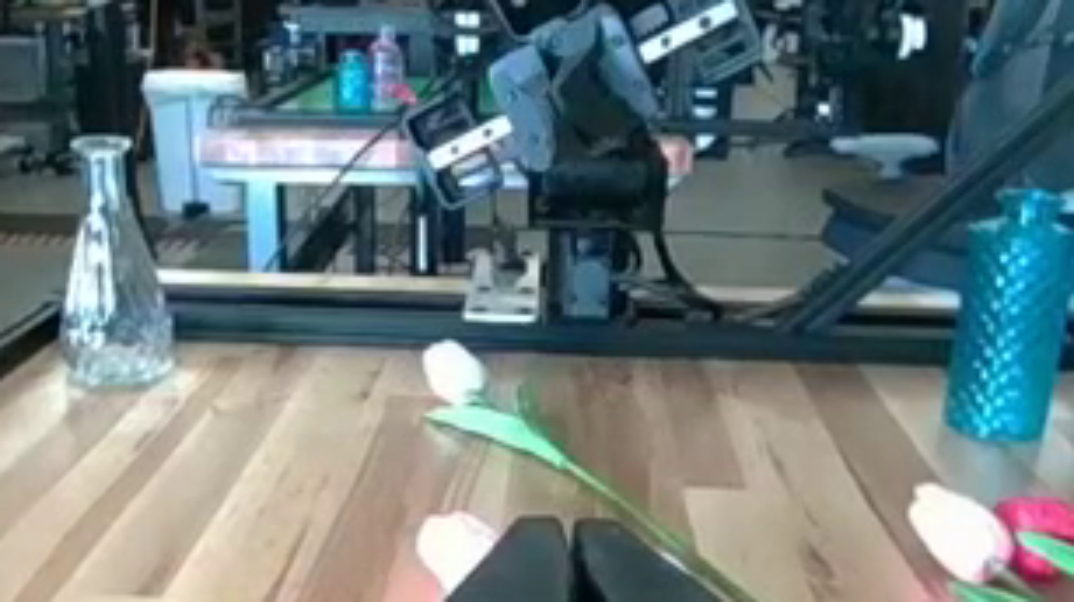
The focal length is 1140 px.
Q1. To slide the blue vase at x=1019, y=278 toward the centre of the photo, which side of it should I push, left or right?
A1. right

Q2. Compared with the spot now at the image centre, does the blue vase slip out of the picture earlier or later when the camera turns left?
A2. earlier

